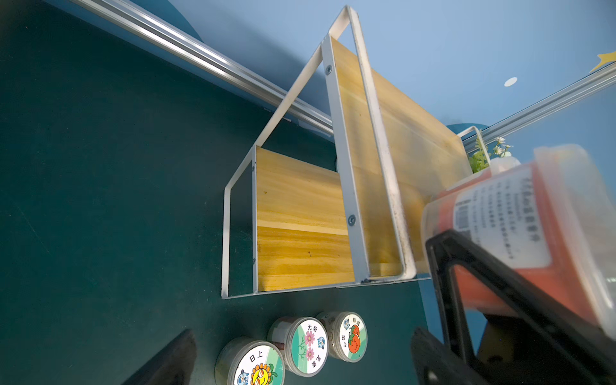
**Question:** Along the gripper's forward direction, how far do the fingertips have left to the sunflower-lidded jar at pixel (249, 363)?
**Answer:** 4.5 in

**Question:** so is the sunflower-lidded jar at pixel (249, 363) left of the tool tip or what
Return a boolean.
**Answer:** true

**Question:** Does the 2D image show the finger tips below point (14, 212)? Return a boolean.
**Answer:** true

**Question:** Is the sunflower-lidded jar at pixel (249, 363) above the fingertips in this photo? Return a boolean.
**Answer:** false

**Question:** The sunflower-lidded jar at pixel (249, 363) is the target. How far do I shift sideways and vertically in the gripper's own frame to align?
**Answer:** left: 3.0 in; down: 9.0 in

